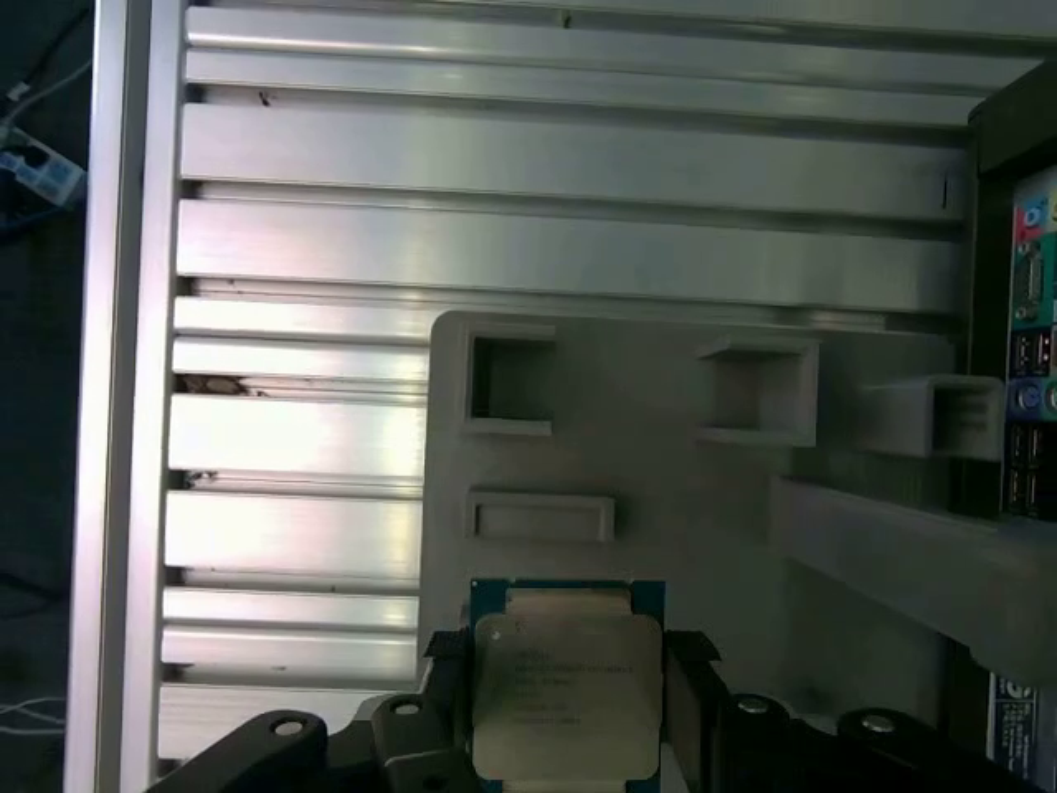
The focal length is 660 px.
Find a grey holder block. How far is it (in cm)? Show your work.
Position in the image: (765, 392)
Opposite edges: (756, 443), (759, 338)
Apparent size = √((759 - 756)² + (443 - 338)²) = 105 px
Real size ≈ 3.7 cm
Distance from the camera = focal length · real size / apparent size = 660 · 3.7 / 105 = 23.3 cm
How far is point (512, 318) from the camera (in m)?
0.263
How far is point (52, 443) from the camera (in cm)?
104.7
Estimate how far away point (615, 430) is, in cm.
26.4
